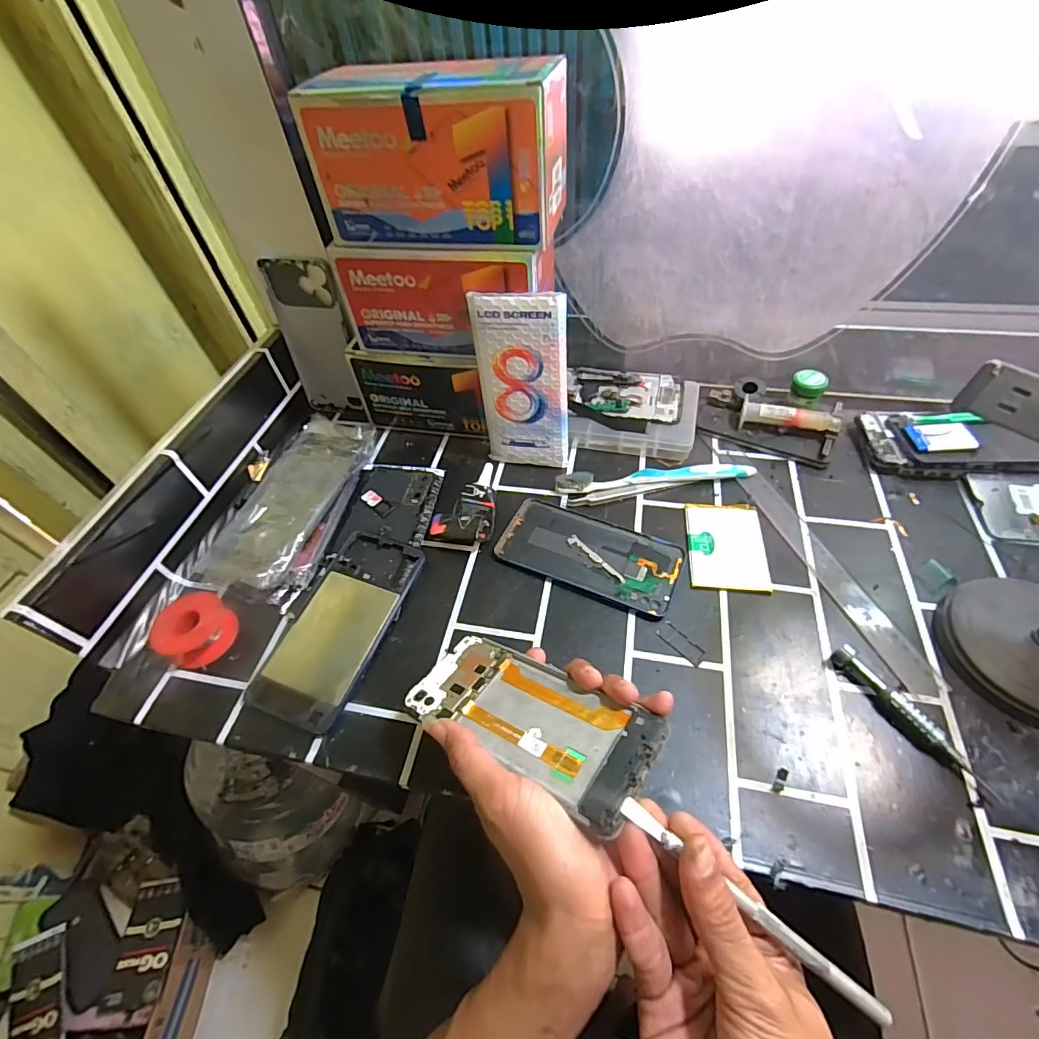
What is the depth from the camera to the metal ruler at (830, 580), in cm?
41.1
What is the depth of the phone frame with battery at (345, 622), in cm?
39.5
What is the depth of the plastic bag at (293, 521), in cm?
46.6
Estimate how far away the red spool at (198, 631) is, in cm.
39.3
